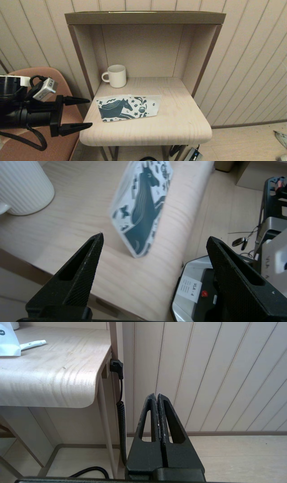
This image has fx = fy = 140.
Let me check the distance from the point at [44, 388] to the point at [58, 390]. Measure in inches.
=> 0.9 in
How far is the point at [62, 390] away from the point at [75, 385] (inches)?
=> 1.0 in
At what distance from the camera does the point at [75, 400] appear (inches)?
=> 9.8 in
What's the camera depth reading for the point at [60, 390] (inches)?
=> 9.7 in
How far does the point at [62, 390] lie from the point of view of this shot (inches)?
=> 9.7 in
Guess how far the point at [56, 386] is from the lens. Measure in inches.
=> 9.7 in
